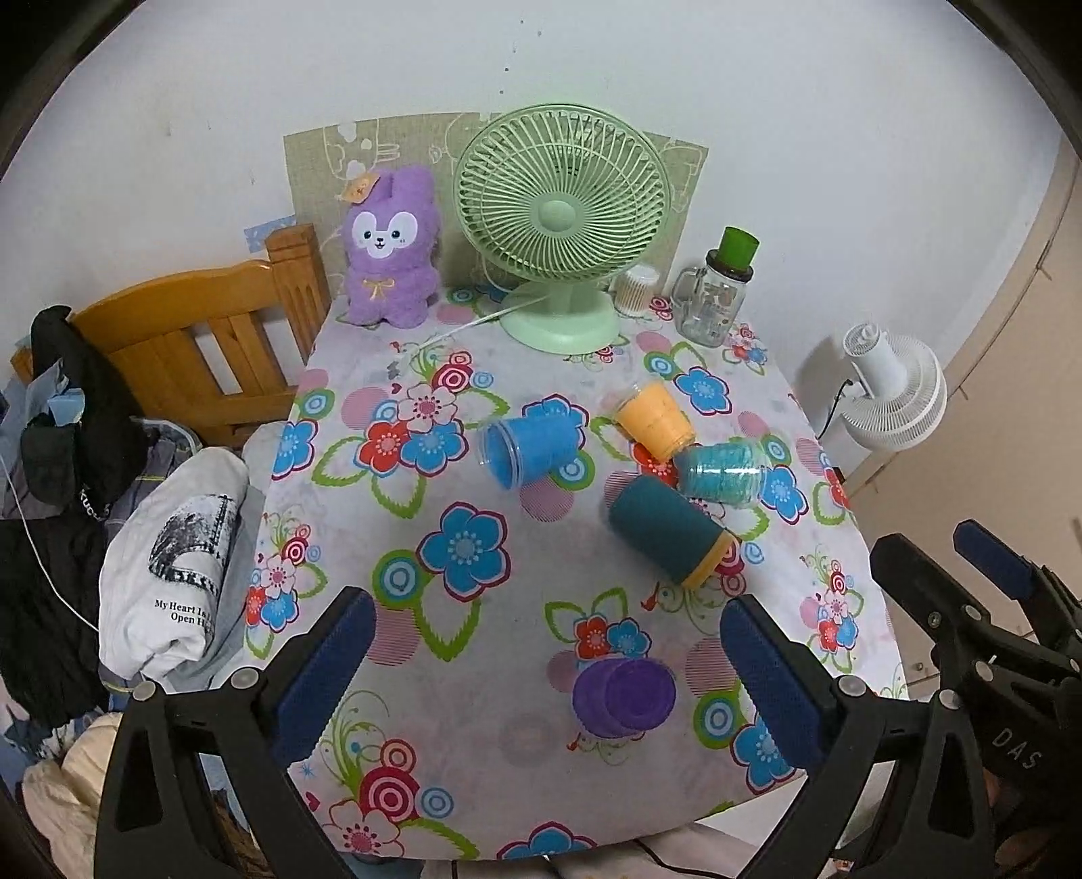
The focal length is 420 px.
A tray lid slides in from the camera's right side. Which is hidden first: the blue cup located at column 531, row 450 or the speckled teal cup located at column 722, row 472?
the speckled teal cup
Which way should I push the orange cup located at column 654, row 420 to get it closer to the white fan located at column 893, row 393: right or left, from the camera's view?
right
Knock the white fan located at column 893, row 393 into the speckled teal cup located at column 722, row 472: which way does the speckled teal cup located at column 722, row 472 go on camera, left or right?
left
Using screen coordinates where y increases downward, is the dy needed to move a cursor from the blue cup located at column 531, row 450 to the green desk fan located at column 562, row 224 positive or negative?
negative
If a banner gradually covered the image from the top down, which of the purple cup located at column 624, row 697 or the blue cup located at column 531, row 450 would be hidden first?
the blue cup
If the true camera distance of the white fan located at column 893, row 393 were mistakenly recorded as the distance of the purple cup located at column 624, row 697, would the recorded value for the purple cup located at column 624, row 697 be too high or too low?
too high
